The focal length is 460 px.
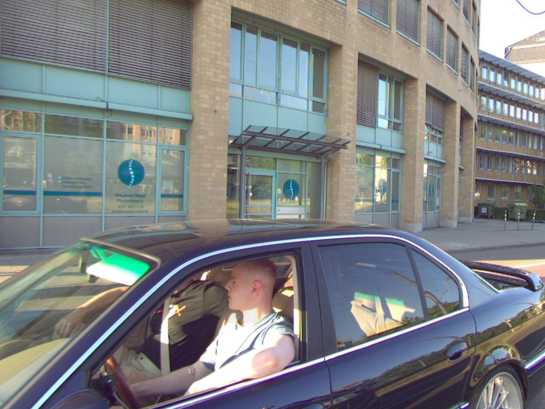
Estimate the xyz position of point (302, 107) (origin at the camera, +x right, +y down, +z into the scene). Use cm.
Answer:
(124, -377, 1850)

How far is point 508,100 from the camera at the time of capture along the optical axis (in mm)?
49067

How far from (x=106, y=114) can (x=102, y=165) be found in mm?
1296

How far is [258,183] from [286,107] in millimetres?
2777

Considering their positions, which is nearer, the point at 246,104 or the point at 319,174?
the point at 246,104

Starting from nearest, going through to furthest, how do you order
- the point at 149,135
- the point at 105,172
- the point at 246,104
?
the point at 105,172 → the point at 246,104 → the point at 149,135

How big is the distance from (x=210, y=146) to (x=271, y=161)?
3.10 metres

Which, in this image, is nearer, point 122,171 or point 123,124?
point 122,171

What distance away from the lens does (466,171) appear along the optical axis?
29.1 meters

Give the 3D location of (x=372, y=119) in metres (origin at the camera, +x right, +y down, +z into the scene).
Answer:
(4.19, -3.41, 18.62)

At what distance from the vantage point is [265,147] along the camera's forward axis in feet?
48.6

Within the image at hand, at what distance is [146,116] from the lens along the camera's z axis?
42.9 ft

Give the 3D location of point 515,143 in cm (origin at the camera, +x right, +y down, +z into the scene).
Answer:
(2789, -679, 4968)

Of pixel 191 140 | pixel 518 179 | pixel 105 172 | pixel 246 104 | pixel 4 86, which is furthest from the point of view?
pixel 518 179

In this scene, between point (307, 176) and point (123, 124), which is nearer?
point (123, 124)

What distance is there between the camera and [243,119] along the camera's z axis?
1469 cm

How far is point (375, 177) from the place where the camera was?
1899 cm

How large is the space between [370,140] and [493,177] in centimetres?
3185

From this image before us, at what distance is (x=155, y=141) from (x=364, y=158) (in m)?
12.1

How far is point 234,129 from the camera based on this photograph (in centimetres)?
1456

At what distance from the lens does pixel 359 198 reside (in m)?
18.3

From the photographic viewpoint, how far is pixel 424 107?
20.5 m

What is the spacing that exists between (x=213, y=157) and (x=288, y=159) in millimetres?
3362
